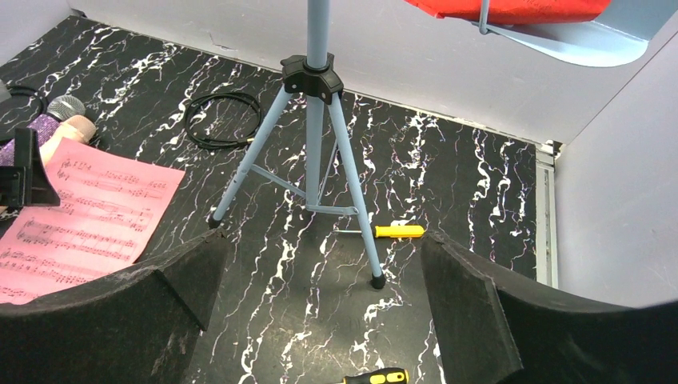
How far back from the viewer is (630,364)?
48mm

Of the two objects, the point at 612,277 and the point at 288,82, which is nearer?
the point at 288,82

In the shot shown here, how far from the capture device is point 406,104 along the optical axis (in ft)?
2.462

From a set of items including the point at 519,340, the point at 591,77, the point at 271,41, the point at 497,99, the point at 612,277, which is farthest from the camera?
the point at 271,41

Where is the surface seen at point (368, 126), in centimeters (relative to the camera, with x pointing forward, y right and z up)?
(70.6, 6.0, 14.0)

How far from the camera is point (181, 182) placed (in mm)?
599

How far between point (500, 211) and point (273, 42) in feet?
1.897

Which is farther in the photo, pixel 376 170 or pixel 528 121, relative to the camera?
pixel 528 121

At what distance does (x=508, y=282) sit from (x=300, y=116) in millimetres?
657

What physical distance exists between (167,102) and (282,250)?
403 millimetres

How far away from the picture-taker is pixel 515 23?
14.4cm

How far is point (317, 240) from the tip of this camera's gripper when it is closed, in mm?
420

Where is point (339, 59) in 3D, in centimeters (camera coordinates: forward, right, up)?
(73.2, -0.1, 28.7)

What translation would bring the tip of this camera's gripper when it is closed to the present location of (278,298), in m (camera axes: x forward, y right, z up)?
(0.361, -0.082, -0.133)

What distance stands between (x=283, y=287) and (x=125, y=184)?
33.0 centimetres

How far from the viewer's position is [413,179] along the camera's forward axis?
2.117 feet

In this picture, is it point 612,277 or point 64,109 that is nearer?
point 612,277

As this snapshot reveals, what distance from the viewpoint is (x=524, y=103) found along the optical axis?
2.244 ft

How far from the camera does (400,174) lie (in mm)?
650

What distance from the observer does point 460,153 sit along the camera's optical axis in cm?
69.0

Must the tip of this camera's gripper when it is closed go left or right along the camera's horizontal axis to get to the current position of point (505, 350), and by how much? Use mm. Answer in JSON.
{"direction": "right", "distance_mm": 45}

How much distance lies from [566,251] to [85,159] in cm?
85.2

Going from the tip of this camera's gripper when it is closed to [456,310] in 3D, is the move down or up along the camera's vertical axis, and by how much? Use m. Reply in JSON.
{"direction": "down", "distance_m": 0.018}

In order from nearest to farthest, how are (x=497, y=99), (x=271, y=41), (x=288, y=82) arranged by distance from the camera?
1. (x=288, y=82)
2. (x=497, y=99)
3. (x=271, y=41)

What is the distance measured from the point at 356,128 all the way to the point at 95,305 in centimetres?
65.8

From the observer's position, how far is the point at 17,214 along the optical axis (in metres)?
0.542

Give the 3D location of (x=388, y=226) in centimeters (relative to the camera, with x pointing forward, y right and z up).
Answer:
(58.4, 8.1, -5.2)
